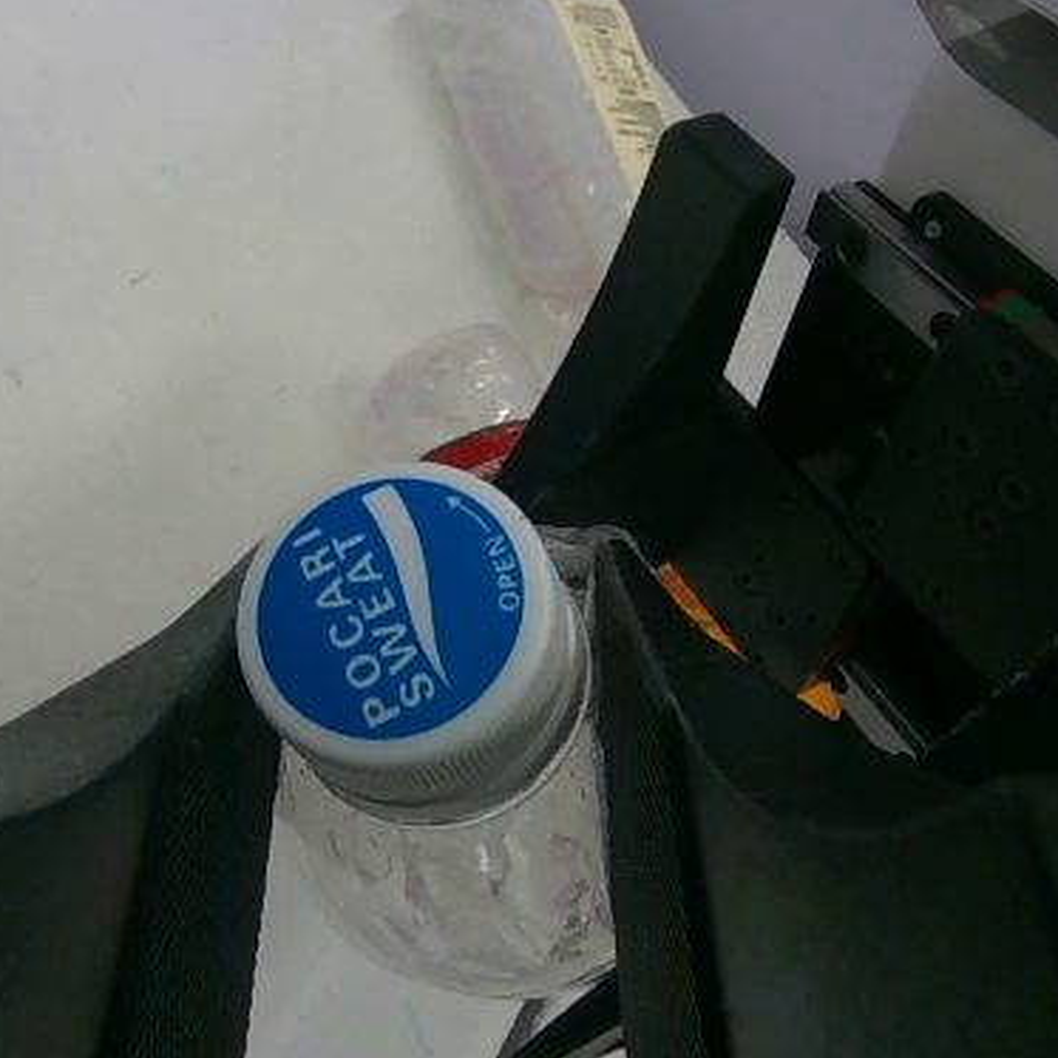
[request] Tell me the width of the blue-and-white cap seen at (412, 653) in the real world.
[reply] About 3.3 cm.
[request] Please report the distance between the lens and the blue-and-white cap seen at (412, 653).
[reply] Approximately 11.5 cm.
